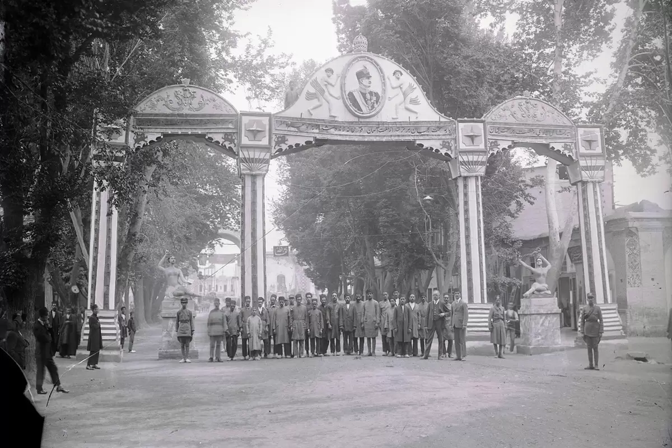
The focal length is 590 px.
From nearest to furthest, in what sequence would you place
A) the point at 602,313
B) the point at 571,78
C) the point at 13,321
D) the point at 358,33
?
the point at 13,321
the point at 602,313
the point at 571,78
the point at 358,33

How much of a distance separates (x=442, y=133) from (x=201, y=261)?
19.1m

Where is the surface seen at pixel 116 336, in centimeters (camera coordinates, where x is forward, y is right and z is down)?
(1241, -463, 236)

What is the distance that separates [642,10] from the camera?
7.65m

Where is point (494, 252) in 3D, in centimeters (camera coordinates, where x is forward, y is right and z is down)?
(2125, 572, 104)

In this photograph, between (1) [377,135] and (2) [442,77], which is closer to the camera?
(1) [377,135]

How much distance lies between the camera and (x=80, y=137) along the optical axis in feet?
28.0

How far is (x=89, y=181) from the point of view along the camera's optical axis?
37.5ft

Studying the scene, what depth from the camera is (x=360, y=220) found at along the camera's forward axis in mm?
24438

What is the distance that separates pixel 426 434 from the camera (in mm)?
5703

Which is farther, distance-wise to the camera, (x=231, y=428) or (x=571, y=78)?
(x=571, y=78)

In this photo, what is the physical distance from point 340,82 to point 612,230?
370 inches

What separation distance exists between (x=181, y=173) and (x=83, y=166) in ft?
30.9

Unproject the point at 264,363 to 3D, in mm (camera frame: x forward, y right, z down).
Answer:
(12344, -1494, 2912)

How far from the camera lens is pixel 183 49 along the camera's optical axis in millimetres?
15539

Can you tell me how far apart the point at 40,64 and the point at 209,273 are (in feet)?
164

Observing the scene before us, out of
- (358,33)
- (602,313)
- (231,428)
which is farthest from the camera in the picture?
(358,33)

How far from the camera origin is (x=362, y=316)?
1393 centimetres

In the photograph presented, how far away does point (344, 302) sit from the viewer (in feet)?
47.1

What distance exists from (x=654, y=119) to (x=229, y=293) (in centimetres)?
6809

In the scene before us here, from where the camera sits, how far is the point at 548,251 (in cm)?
2447

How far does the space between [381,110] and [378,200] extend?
8.14 m
